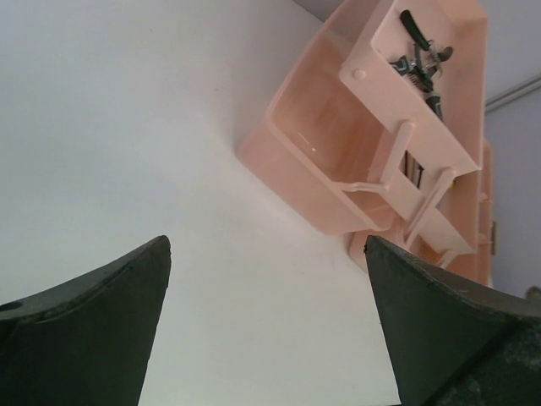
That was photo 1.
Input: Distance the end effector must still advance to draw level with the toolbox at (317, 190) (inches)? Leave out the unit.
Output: 7.7
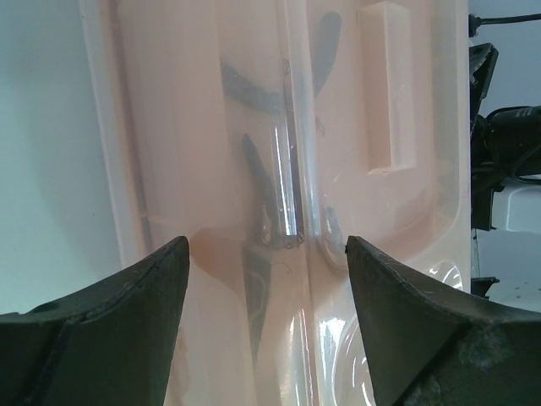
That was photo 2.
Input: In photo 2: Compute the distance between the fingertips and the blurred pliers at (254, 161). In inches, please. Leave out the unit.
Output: 1.5
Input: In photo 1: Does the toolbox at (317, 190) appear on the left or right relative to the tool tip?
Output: right
